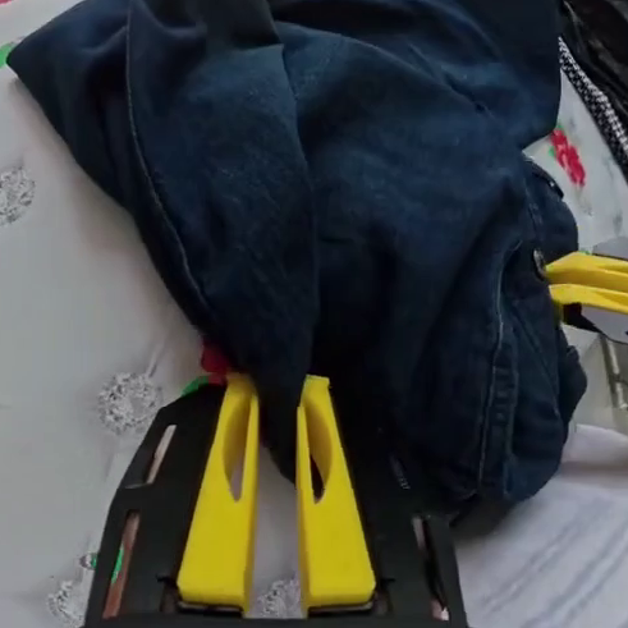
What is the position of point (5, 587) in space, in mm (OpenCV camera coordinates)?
(-178, 149, 115)

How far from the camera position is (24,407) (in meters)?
0.15

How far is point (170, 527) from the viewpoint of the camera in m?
0.06

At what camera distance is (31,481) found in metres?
0.14

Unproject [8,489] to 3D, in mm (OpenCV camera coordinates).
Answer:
(-166, 88, 133)

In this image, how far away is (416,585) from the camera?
0.183 feet

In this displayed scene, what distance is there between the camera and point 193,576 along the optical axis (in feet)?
0.17

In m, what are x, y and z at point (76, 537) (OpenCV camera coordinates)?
(-0.130, 0.118, 0.142)

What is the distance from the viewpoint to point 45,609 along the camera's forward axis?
0.399ft

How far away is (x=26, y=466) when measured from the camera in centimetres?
14.0

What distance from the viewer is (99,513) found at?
151 millimetres

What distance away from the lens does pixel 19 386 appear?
14.8 centimetres
